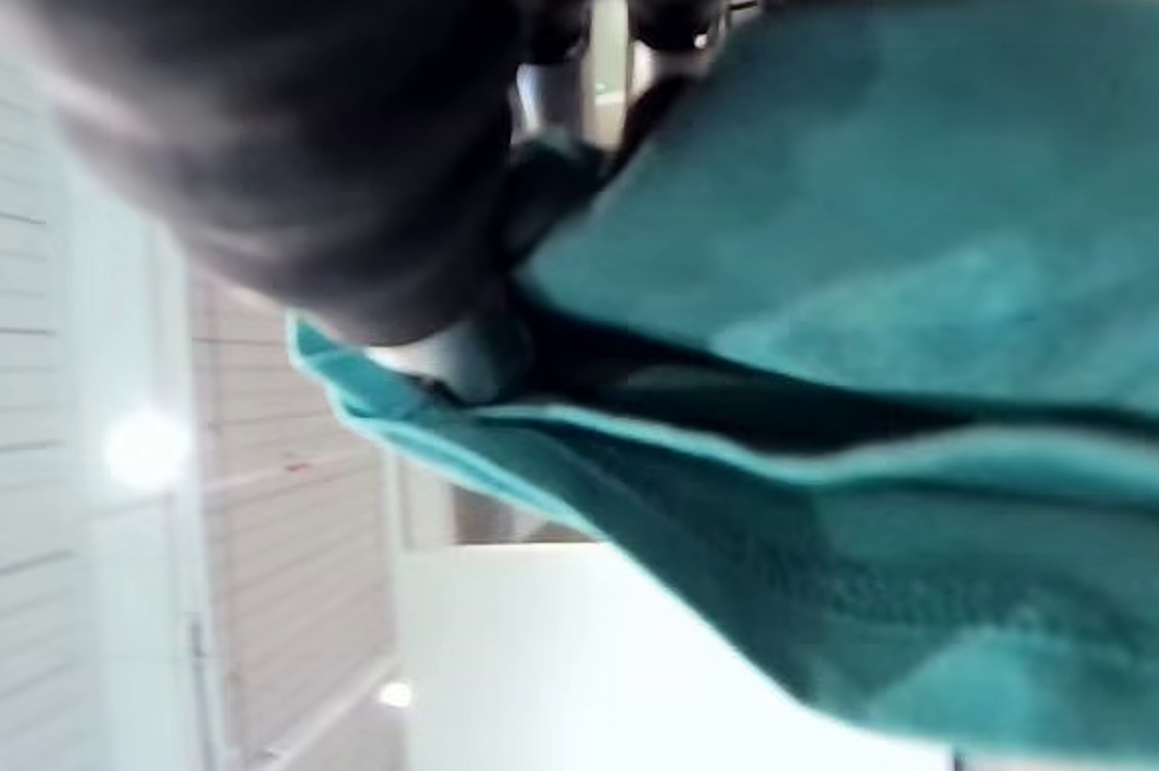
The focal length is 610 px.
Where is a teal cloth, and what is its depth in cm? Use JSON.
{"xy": [976, 212], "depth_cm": 8.8}
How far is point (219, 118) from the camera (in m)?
0.048
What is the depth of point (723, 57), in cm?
8.3
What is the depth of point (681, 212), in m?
0.088
